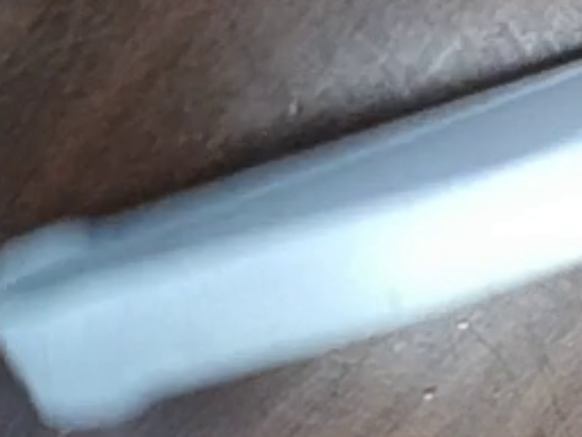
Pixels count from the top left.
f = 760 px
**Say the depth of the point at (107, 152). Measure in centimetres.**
13.2 centimeters.

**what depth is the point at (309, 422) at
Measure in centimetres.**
15.4 centimeters.

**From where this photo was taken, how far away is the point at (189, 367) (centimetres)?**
12.0 centimeters.

